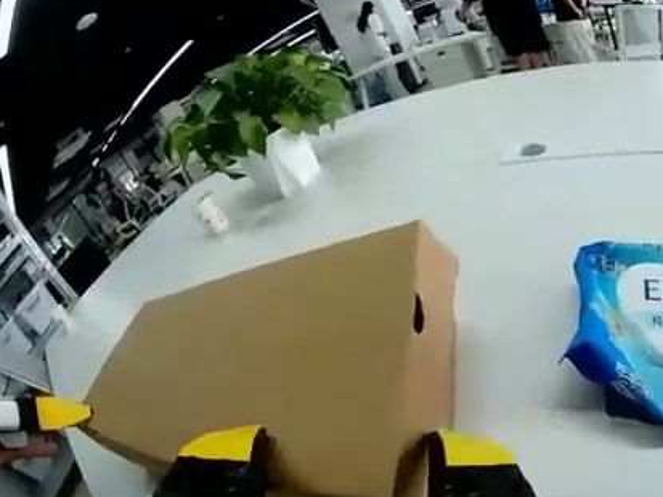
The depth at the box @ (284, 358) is 14.3cm.
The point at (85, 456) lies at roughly 30.3cm from the camera.
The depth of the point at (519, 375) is 17.7cm.
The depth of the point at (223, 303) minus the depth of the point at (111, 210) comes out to -478.9cm.
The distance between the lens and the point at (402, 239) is 16.6cm.
